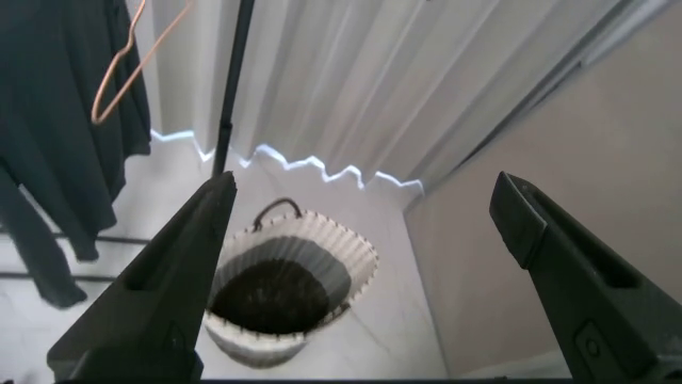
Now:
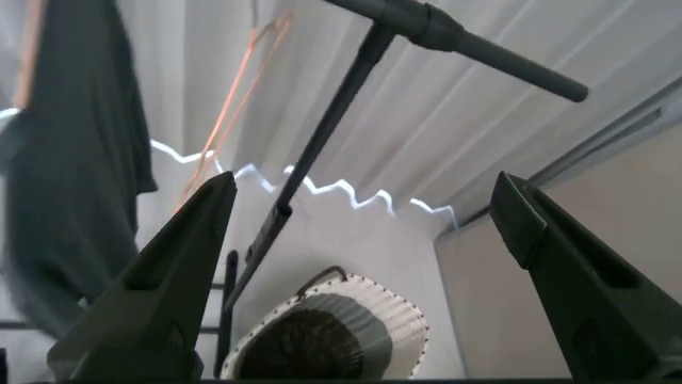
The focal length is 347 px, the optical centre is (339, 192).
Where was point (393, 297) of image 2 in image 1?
[346, 231]
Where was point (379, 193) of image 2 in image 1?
[349, 168]
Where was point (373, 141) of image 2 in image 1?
[333, 112]
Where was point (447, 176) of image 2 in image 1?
[407, 146]
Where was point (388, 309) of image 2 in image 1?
[344, 247]
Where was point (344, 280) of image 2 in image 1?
[299, 216]
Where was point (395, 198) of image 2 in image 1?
[364, 172]
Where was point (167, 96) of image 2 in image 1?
[144, 77]
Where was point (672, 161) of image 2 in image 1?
[585, 100]
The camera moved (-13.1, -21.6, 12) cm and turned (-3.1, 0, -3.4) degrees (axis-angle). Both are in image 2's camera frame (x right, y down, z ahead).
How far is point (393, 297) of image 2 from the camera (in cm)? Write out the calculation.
Same point in image 1: (346, 231)
Lens distortion: small
Corrected for the turn = (346, 231) rotated by (3.1, 0, 3.4) degrees = (344, 212)
Shift in y = 212 - 297 = -85 px
Pixels from centre = 212 - 192 = 20 px
Depth = (focal length × move down - pixels from centre × move ahead) / shift = (347 × (-21.6) - 20 × 12) / (-85) = (-7495.2 - 240) / (-85) = -7735.2 / (-85) = 91.0 cm
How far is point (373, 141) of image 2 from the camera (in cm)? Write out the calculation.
Same point in image 1: (333, 112)
Lens distortion: small
Corrected for the turn = (333, 112) rotated by (3.1, 0, 3.4) degrees = (338, 92)
Shift in y = 92 - 141 = -49 px
Pixels from centre = 92 - 192 = -100 px
Depth = (focal length × move down - pixels from centre × move ahead) / shift = (347 × (-21.6) - (-100) × 12) / (-49) = (-7495.2 - (-1200)) / (-49) = -6295.2 / (-49) = 128.5 cm
